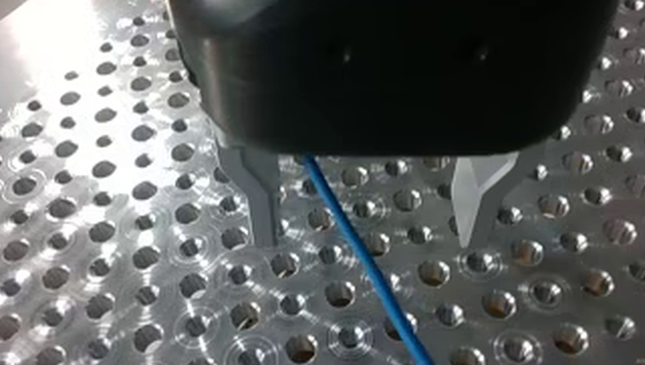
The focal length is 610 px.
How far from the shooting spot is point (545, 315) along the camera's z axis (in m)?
0.169

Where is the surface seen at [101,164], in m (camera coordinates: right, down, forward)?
(-0.080, -0.007, 0.224)

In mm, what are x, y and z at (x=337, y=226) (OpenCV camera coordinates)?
(5, 14, 195)

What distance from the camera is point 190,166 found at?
0.219 metres

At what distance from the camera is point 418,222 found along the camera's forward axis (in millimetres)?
192

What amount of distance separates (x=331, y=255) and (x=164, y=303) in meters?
0.053

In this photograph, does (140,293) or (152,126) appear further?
(152,126)

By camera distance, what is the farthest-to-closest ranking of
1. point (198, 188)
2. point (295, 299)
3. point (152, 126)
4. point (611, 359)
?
point (152, 126) → point (198, 188) → point (295, 299) → point (611, 359)

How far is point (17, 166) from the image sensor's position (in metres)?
0.227

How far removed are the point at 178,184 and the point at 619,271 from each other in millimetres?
144

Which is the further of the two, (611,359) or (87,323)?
(87,323)

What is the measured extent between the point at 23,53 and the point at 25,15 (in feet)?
0.095

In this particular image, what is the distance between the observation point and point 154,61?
10.15 inches

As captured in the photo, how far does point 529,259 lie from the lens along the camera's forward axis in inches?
7.15

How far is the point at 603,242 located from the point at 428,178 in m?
0.056

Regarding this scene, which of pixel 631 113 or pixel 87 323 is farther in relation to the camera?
pixel 631 113

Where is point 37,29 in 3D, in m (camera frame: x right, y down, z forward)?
(-0.128, -0.069, 0.280)

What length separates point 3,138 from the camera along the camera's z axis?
23.7cm

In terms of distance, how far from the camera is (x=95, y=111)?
9.52 inches

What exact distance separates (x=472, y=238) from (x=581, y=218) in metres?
0.035

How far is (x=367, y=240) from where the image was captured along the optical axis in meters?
0.192

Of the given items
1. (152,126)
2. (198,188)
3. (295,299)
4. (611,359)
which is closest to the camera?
(611,359)

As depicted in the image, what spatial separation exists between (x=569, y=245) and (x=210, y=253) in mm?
110
